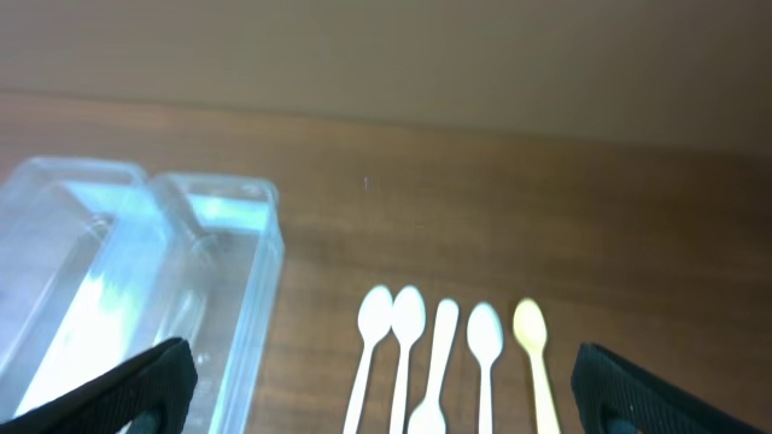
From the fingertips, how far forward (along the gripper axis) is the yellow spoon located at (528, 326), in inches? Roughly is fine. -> 10 in
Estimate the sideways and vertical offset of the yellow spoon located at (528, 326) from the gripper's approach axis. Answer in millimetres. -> 153 mm right, then 206 mm down
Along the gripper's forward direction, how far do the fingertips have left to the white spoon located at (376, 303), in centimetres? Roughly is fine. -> 28 cm
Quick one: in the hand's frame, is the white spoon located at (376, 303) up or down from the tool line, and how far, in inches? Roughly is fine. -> 8 in down
